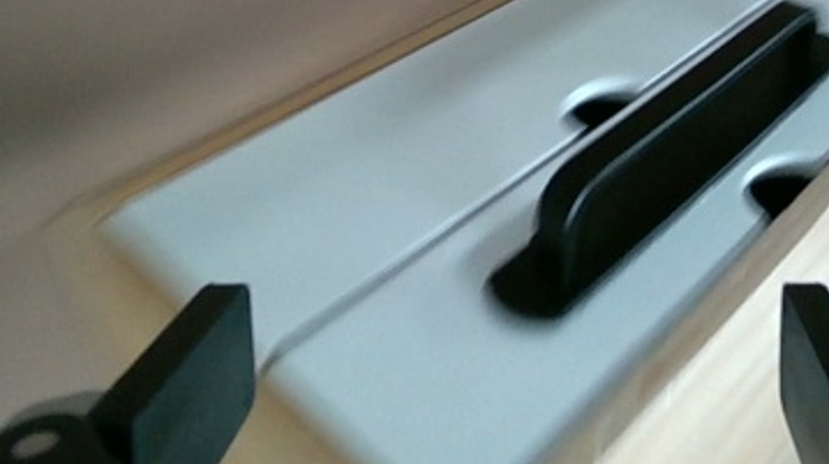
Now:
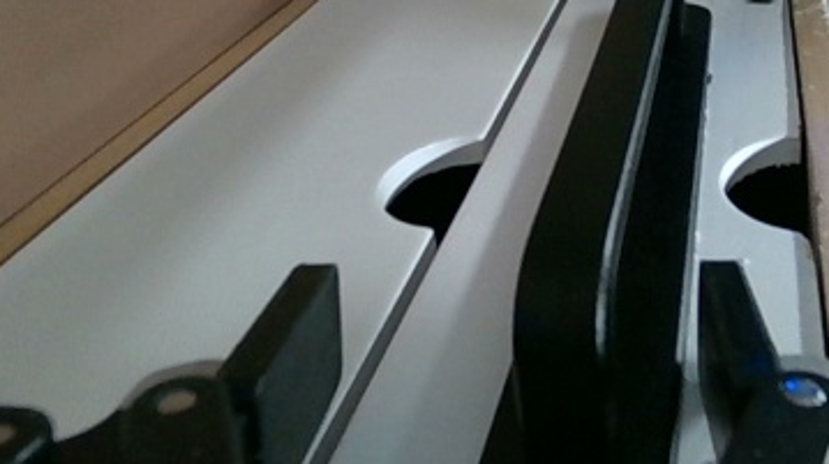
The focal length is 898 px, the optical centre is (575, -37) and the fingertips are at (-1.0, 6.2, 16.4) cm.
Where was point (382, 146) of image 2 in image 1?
[593, 65]
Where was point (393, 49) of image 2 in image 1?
out of view
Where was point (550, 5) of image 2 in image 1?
[757, 2]
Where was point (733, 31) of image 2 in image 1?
out of view
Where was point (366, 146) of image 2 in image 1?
[584, 62]
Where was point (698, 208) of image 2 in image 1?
[717, 182]
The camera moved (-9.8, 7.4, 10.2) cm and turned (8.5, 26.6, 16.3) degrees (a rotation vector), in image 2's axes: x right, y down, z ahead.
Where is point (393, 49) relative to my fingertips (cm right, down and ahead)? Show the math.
Match in image 1: out of view, so can't triangulate
Depth ≈ 30.8 cm
Right of the camera = (x − centre x) × depth ÷ focal length = (393 − 575) × 30.8 ÷ 898 = -6.2 cm
Down from the camera = (y − centre y) × depth ÷ focal length = (49 − (-37)) × 30.8 ÷ 898 = 2.9 cm
From the fingertips = (right, down, depth) − fingertips = (-6.2, 2.9, 30.8) − (-1.0, 6.2, 16.4) = (-5.2, -3.3, 14.4) cm
Between the fingers? no
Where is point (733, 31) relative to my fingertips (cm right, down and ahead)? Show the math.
Match in image 1: out of view, so can't triangulate
Depth ≈ 30.2 cm
Right of the camera = (x − centre x) × depth ÷ focal length = (733 − 575) × 30.2 ÷ 898 = 5.3 cm
Down from the camera = (y − centre y) × depth ÷ focal length = (31 − (-37)) × 30.2 ÷ 898 = 2.3 cm
From the fingertips = (right, down, depth) − fingertips = (5.3, 2.3, 30.2) − (-1.0, 6.2, 16.4) = (6.3, -3.9, 13.8) cm
Between the fingers? no
